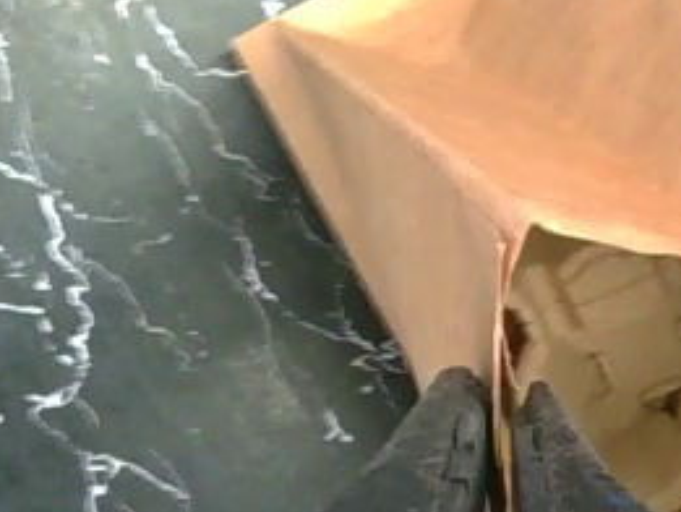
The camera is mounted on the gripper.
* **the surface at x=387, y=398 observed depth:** 46.0 centimeters
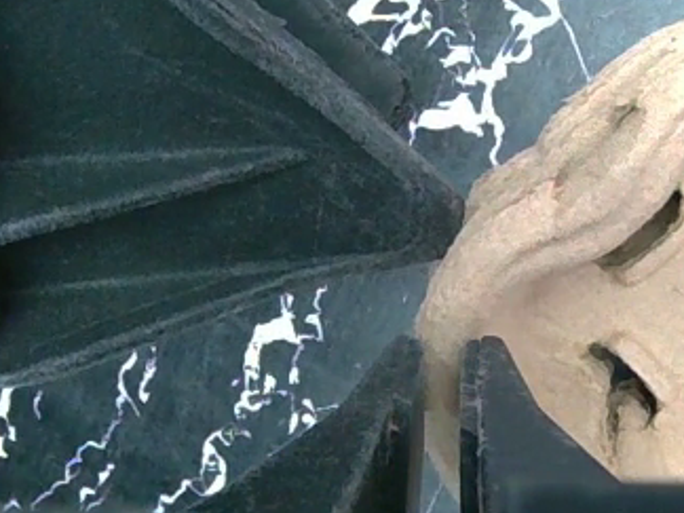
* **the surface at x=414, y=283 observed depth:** 26.9 centimeters
